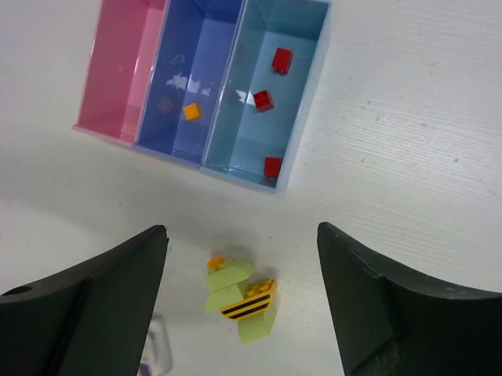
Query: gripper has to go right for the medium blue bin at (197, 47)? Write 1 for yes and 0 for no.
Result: 0
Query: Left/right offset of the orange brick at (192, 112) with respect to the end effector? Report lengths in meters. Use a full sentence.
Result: In the left-right direction, the orange brick at (192, 112) is displaced from the claw by 0.061 m left.
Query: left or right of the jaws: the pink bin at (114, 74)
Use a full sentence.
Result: Relative to my fingers, the pink bin at (114, 74) is on my left.
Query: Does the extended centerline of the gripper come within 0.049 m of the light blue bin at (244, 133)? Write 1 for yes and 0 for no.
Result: 0
